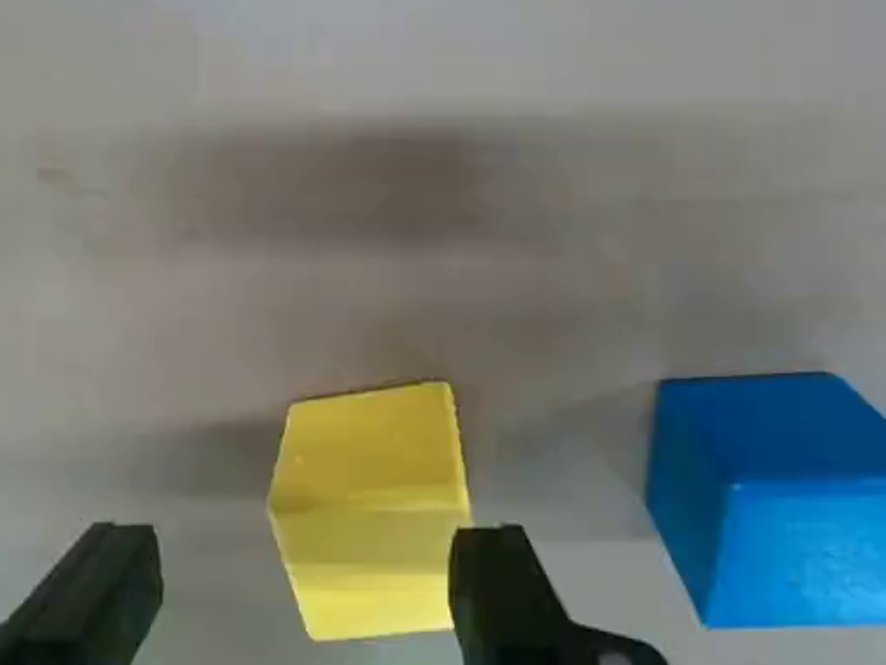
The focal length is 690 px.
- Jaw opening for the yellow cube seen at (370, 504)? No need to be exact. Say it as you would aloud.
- Five centimetres.
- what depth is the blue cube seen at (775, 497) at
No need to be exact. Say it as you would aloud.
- Sixteen centimetres.
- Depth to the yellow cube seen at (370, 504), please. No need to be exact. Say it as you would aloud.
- Sixteen centimetres.
